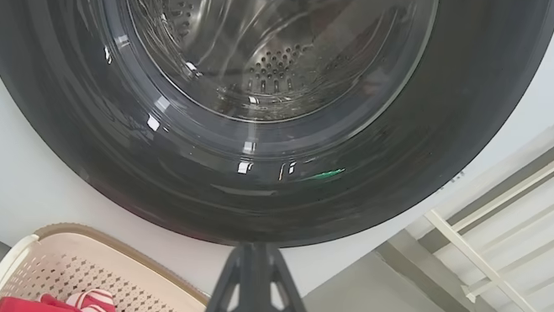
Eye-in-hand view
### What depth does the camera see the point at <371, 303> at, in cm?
129.1 cm

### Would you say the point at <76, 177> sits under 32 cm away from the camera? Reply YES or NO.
NO

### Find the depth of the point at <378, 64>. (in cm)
42.3 cm

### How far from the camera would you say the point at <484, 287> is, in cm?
183.3 cm

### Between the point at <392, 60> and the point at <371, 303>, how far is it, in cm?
106.3 cm

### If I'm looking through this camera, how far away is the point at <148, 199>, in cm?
45.0 cm

